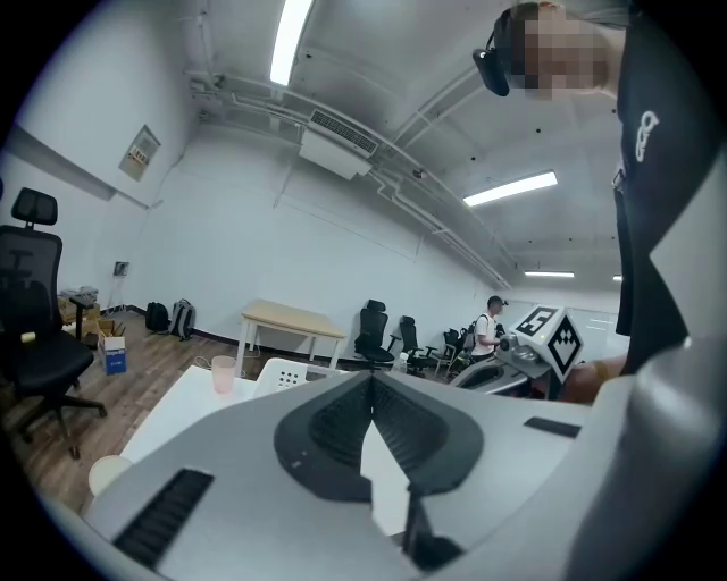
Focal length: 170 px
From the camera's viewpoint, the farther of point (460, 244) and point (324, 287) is point (460, 244).
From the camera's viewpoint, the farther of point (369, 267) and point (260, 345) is point (369, 267).
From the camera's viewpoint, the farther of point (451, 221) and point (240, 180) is point (451, 221).
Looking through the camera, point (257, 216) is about 2.01m away.
